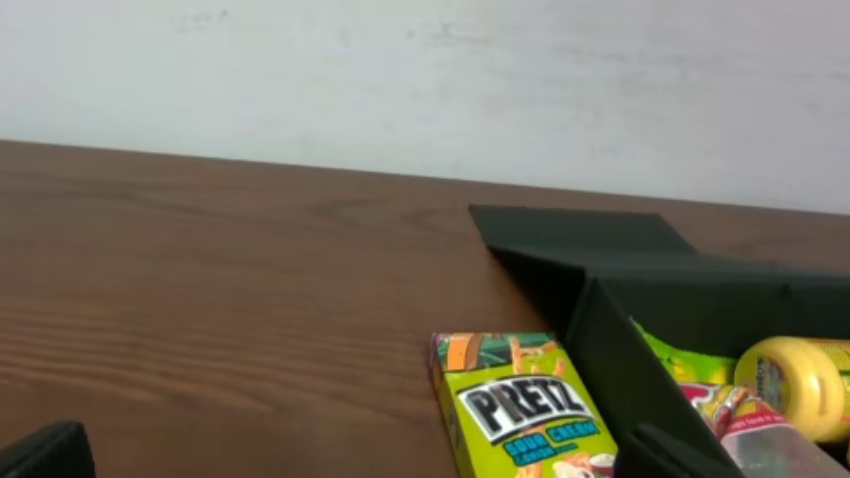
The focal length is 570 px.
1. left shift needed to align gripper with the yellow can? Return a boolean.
false
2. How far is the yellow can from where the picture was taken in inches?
About 11.5 in from the camera.
